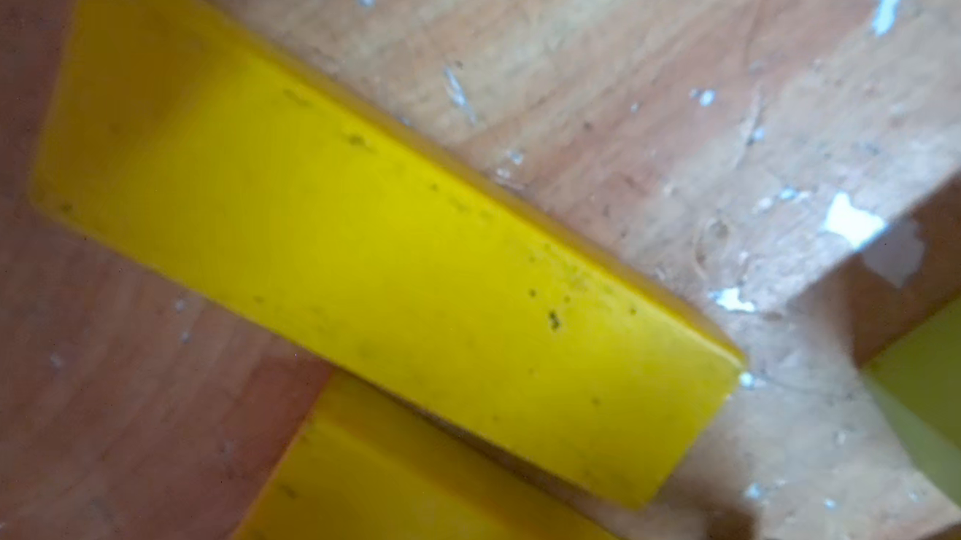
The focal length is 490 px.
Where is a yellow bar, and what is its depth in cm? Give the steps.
Position in the image: (214, 159)
Edges: (60, 71), (701, 429)
Size in pixels = sqrt((701 - 60)^2 + (429 - 71)^2) = 734 px
True size ≈ 8.9 cm
Distance from the camera = focal length * true size / size in pixels = 490 * 8.9 / 734 = 5.9 cm
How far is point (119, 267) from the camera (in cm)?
7.5
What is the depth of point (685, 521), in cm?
9.5
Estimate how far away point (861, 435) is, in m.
0.091
